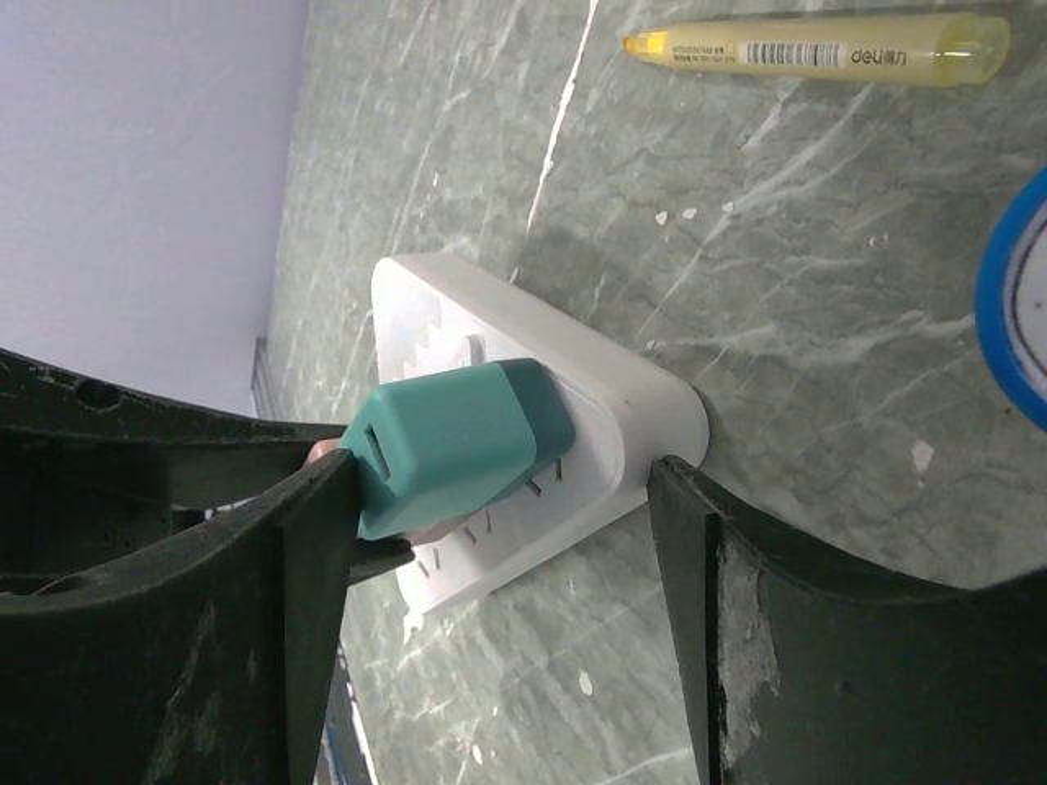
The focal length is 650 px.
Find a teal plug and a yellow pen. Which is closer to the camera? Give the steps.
Teal plug: pixel (445, 442), depth ~ 13.6 cm
Yellow pen: pixel (933, 49), depth ~ 10.8 cm
Compare the depths: 10.8 < 13.6
Answer: yellow pen
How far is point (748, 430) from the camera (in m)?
0.152
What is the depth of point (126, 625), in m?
0.060
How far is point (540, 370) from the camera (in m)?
0.159
